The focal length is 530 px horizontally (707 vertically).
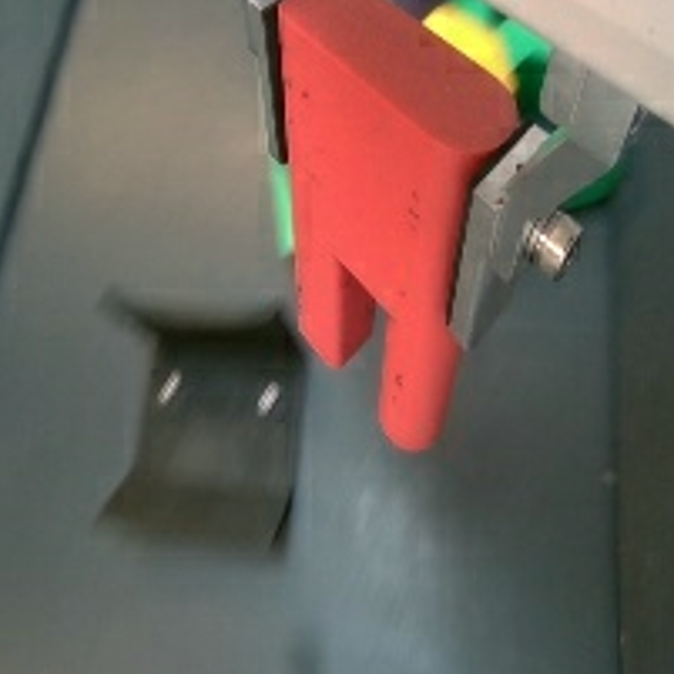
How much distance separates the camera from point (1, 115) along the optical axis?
470 millimetres

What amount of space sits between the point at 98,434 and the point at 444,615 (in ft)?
0.874

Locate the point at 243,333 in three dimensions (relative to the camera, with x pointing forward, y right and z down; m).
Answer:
(0.344, -0.061, -0.002)

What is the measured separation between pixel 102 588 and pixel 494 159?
0.364m

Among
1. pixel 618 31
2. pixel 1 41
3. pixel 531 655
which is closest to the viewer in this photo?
pixel 618 31

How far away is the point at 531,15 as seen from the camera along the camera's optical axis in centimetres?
7.4

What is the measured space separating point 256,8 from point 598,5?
0.087 metres

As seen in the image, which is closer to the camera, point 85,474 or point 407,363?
point 407,363

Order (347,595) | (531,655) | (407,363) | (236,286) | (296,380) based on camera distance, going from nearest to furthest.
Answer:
(407,363) → (531,655) → (347,595) → (296,380) → (236,286)

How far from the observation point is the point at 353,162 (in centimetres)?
12.8

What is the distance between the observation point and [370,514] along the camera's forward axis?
1.137ft

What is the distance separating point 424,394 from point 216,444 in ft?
0.796

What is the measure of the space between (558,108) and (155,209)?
15.62 inches

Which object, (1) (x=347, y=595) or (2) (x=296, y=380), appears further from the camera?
(2) (x=296, y=380)

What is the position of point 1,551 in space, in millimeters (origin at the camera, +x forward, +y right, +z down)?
(391, -244, 117)

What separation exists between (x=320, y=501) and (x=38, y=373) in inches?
9.57

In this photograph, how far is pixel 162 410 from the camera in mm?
386

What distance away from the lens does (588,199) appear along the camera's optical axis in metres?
0.361

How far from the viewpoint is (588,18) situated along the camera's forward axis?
0.223 ft

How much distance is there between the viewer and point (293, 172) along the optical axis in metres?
0.151

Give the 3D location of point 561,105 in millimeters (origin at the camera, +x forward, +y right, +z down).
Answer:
(96, 42, -33)

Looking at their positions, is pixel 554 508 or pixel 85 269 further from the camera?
pixel 85 269

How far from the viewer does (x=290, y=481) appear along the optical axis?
355mm
